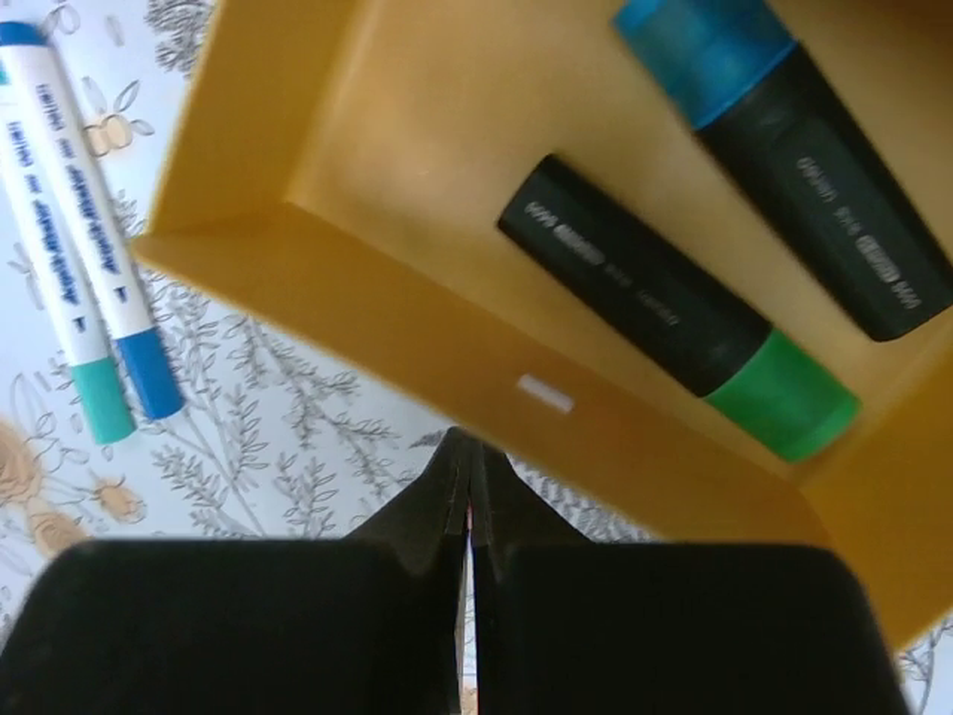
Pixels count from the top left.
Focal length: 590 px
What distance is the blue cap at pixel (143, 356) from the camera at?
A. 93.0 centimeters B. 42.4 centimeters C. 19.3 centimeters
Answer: C.
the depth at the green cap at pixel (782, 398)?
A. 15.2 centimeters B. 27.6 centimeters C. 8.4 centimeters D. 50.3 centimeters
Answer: A.
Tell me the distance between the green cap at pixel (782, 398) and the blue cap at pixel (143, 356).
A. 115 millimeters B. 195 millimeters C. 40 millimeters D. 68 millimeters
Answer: B.
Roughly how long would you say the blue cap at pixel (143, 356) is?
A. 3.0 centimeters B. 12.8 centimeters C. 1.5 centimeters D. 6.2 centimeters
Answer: A.
